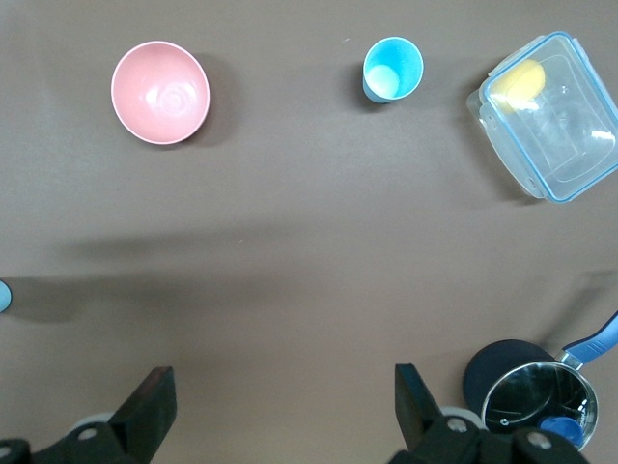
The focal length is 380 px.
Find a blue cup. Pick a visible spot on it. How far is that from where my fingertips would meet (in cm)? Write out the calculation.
Where the fingertips would meet: pixel (286, 369), depth ≈ 16.4 cm
Blue cup: pixel (393, 67), depth ≈ 54.2 cm
Forward = object depth − fingertip depth = 54.2 − 16.4 = 37.8 cm
Right of the fingertips ≈ 13.0 cm
Down from the fingertips ≈ -30.2 cm
Straight-line distance = √(forward² + right² + down²) = √(37.8² + 13.0² + (-30.2)²) = 50.1 cm
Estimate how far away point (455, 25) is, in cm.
54.0
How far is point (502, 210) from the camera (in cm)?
58.2
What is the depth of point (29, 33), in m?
0.538
